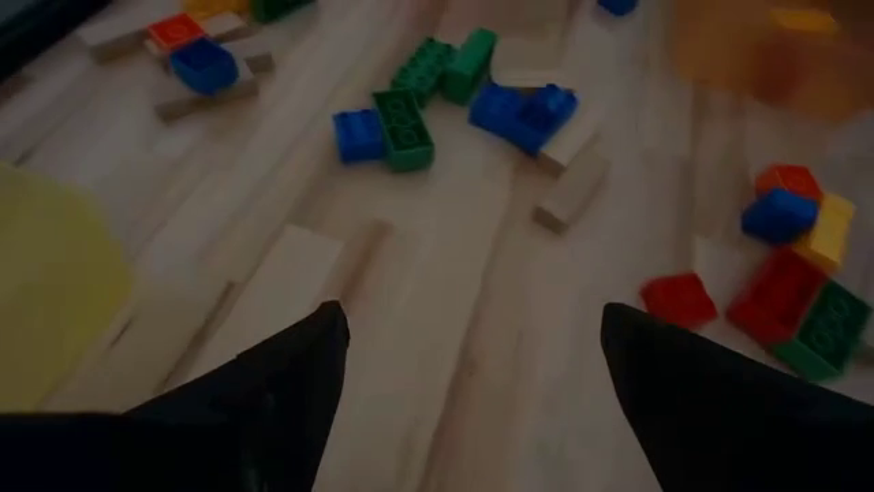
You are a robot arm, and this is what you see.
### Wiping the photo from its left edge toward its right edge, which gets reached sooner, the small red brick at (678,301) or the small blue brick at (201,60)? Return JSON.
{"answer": "the small blue brick"}

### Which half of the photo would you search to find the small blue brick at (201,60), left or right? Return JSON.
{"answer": "left"}

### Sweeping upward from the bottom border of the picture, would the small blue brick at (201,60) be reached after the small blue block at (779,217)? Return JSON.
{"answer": "yes"}

